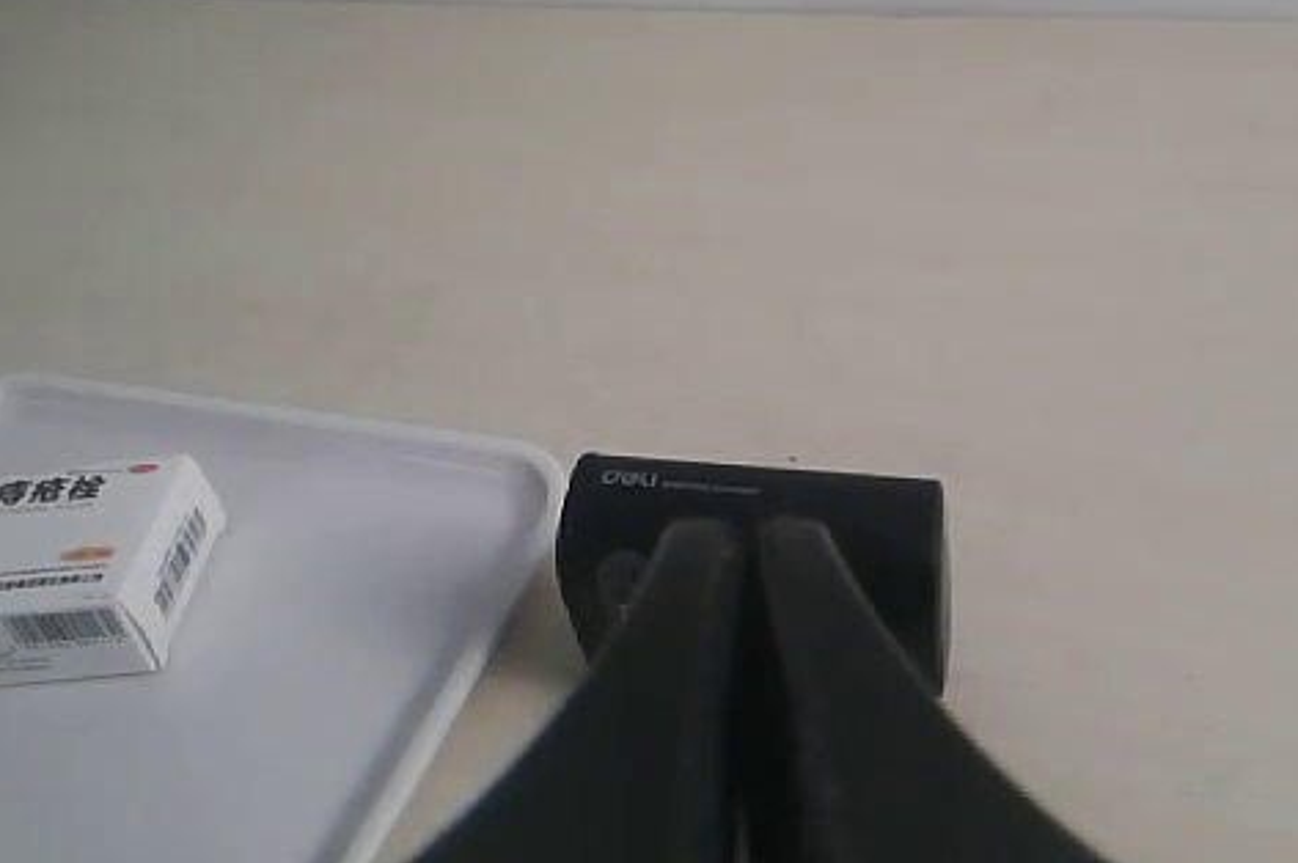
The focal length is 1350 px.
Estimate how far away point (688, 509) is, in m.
0.322
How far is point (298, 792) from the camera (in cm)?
36.2
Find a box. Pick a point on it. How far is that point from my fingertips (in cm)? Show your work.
Where the fingertips would meet: at (756, 623), depth ≈ 12.0 cm
Box: at (42, 570), depth ≈ 39.5 cm
Forward = object depth - fingertip depth = 39.5 - 12.0 = 27.5 cm
Right of the fingertips ≈ -20.3 cm
Down from the fingertips ≈ 6.1 cm
Distance = sqrt(forward^2 + right^2 + down^2) = sqrt(27.5^2 + (-20.3)^2 + 6.1^2) = 34.7 cm
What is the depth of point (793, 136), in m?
0.593
